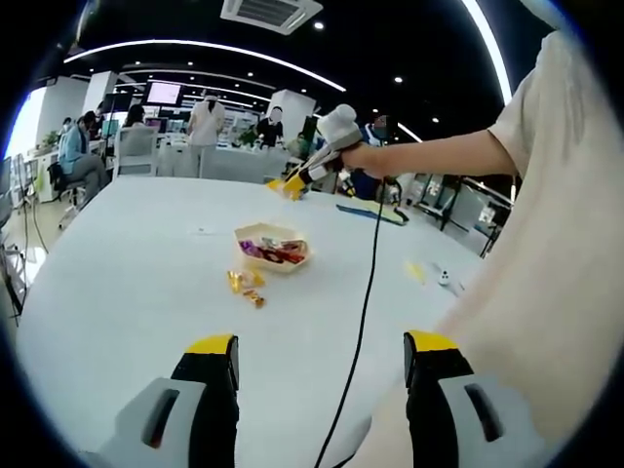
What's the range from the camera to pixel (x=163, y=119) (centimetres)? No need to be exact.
Pixel (x=163, y=119) sits about 177 cm away.
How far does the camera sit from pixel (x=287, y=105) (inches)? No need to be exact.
187 in or so.
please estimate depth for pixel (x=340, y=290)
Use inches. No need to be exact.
I'd estimate 19 in.
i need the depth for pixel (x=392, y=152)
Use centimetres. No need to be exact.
Depth: 33 cm.
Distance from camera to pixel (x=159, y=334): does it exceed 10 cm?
yes
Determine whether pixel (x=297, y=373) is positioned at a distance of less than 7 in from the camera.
no
